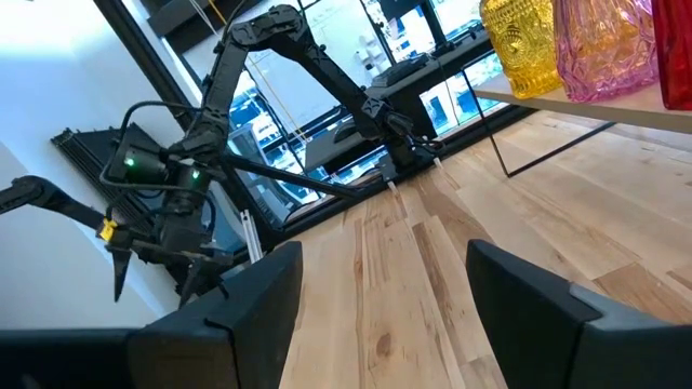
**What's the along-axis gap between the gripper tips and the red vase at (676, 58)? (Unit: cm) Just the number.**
8.8

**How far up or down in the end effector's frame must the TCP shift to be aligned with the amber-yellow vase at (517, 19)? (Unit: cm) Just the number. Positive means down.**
-9.3

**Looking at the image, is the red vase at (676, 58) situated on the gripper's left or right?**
right

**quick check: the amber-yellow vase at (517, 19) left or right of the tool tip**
right

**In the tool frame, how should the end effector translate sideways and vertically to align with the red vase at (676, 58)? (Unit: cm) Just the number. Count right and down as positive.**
[14.8, -5.8]

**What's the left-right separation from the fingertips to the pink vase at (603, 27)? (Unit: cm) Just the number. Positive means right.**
15.0

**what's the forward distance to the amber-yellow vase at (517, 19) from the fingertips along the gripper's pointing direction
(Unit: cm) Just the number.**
25.2

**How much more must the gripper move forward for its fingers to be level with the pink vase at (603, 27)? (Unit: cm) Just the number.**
15.2

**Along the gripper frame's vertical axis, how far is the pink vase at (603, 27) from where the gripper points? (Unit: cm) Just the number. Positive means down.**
-7.8

